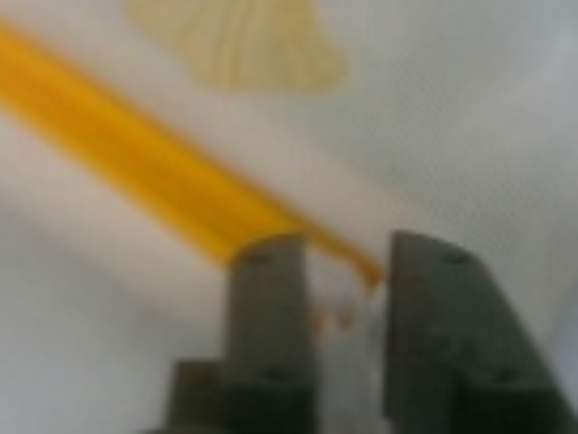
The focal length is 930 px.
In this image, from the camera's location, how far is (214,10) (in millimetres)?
163

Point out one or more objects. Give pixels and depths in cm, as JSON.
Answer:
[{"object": "zipper", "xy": [2, 57], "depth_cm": 15.9}]

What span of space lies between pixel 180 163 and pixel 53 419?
0.145ft

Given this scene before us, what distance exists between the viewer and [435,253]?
10.2 centimetres

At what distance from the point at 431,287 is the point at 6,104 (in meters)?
0.090

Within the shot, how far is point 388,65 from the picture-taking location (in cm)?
15.5

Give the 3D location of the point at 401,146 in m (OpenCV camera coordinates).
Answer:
(0.018, -0.011, 0.149)

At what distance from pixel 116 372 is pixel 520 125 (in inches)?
2.96

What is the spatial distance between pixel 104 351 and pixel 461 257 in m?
0.063

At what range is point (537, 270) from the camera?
13.9 cm

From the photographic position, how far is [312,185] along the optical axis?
0.480 feet

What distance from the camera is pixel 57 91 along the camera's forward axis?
156 mm

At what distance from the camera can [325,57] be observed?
157mm

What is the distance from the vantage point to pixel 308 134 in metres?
0.151

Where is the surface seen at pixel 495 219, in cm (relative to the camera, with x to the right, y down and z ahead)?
(3.1, 0.0, 14.3)
